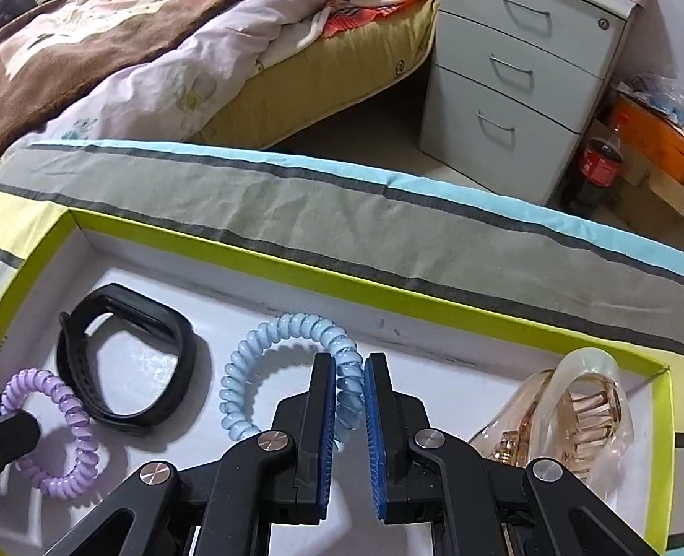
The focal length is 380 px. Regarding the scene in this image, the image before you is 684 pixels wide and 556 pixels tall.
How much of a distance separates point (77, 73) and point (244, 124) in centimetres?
29.2

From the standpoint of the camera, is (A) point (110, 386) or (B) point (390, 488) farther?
(A) point (110, 386)

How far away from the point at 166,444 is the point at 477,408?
4.62 inches

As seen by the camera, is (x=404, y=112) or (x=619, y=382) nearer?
(x=619, y=382)

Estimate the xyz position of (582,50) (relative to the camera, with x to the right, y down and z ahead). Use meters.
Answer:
(0.448, -0.421, 0.510)

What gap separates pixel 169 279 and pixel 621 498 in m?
0.217

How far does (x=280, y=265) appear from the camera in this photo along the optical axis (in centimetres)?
13.2

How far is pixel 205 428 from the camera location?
0.126 m

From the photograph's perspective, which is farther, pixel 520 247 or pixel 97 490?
pixel 520 247

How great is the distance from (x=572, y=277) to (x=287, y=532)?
6.69 inches

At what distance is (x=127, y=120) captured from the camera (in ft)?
1.239

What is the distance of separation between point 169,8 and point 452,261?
2.619ft

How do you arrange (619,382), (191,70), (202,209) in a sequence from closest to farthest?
1. (619,382)
2. (202,209)
3. (191,70)

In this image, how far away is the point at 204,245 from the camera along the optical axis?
0.137m

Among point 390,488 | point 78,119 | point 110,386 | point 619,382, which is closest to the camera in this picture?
point 390,488

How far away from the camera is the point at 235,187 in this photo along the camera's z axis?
0.195 meters

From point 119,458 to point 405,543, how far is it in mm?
108

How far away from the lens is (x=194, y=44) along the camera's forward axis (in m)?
0.422

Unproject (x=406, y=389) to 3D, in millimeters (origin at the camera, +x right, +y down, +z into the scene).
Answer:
(24, 41, 136)

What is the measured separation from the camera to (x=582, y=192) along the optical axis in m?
0.790

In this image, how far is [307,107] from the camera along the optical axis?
64.7 centimetres

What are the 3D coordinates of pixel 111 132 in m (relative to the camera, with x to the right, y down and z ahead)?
(-0.275, -0.171, 0.371)

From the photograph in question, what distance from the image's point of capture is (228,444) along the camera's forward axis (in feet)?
0.404
